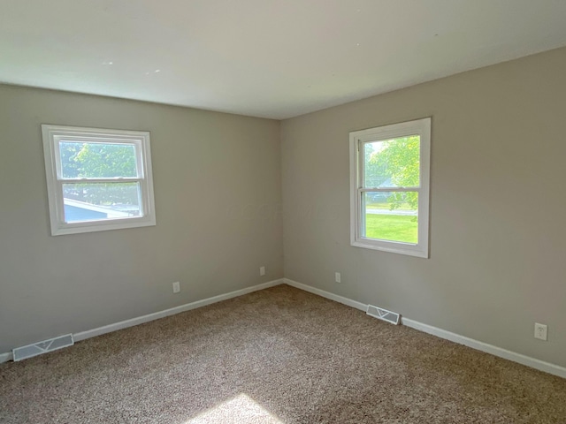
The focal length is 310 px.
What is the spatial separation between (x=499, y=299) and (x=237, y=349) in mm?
2266

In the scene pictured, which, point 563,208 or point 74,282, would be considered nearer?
point 563,208

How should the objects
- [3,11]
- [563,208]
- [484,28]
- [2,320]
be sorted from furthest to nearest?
[2,320] → [563,208] → [484,28] → [3,11]

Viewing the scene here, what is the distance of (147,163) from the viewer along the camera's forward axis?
3.34 m

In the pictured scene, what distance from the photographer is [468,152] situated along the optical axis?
2.62 m

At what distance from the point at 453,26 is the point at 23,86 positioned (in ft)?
10.9

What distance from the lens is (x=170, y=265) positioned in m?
3.58

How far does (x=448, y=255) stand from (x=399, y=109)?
1471 millimetres

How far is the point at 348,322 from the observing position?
3.27 meters

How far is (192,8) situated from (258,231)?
308 centimetres

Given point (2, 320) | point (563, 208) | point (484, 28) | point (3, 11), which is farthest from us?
point (2, 320)

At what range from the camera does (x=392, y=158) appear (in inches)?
127

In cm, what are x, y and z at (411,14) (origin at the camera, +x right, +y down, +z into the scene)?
(69, -106, 166)

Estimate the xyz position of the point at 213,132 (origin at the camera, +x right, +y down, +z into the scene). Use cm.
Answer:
(-85, -98, 381)

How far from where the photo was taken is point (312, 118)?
395 cm

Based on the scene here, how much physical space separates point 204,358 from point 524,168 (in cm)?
298

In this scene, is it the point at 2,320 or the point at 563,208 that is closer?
the point at 563,208

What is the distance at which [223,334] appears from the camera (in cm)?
310

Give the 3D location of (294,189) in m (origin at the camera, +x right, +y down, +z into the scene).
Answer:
(0.15, -0.31, 4.32)

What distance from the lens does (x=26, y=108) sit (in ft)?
8.80

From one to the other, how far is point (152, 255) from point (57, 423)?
173 centimetres

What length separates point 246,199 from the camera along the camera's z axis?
164 inches
